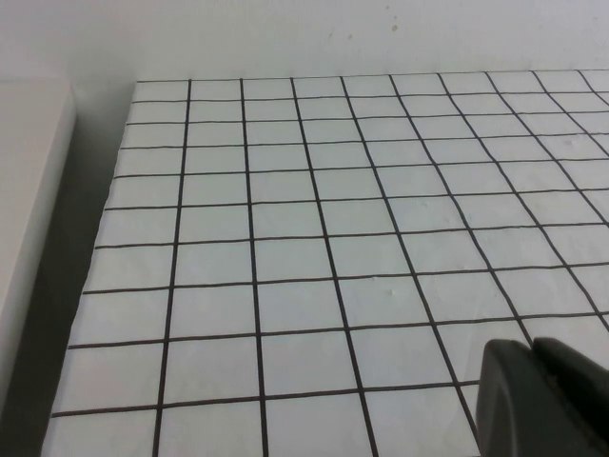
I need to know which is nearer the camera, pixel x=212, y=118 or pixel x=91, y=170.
pixel x=212, y=118
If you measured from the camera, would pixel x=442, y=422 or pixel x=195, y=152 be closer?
pixel x=442, y=422
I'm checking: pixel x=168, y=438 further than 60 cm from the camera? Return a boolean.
false
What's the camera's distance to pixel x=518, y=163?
~50 cm
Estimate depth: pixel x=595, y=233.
~43 cm
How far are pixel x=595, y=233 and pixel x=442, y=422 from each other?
~21 cm
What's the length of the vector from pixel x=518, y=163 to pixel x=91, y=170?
~47 cm
